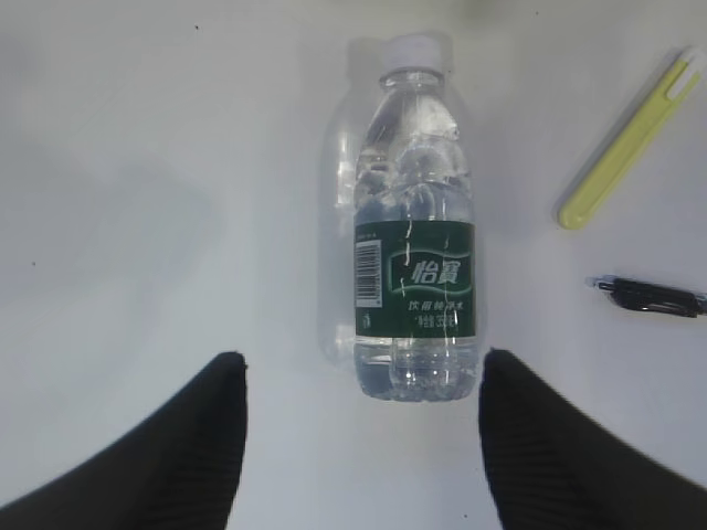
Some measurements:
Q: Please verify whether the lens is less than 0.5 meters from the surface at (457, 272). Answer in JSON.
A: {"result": true}
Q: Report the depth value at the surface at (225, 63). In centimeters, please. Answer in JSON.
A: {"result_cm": 30.6}
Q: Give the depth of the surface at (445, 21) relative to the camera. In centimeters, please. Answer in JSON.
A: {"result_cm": 31.6}
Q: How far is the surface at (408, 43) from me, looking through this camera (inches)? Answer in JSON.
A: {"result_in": 10.7}
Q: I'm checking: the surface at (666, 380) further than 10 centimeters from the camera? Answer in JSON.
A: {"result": true}
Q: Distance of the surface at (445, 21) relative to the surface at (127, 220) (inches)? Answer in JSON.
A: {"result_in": 8.3}
